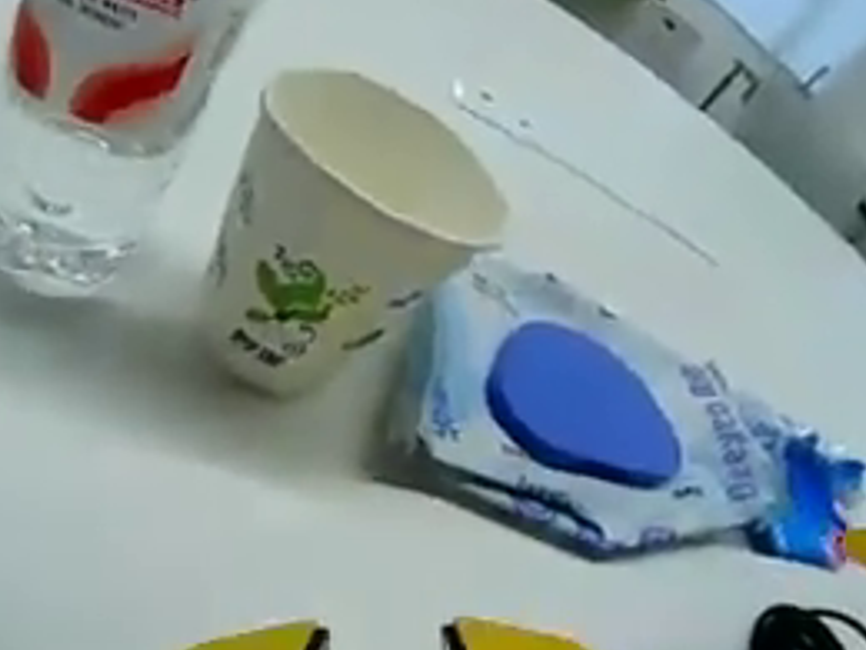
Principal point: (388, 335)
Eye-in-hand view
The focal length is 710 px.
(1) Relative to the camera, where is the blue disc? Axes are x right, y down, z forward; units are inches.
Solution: (2.9, 1.4, 11.0)
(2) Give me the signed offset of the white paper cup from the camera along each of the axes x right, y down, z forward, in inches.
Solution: (-0.2, -1.1, 6.2)
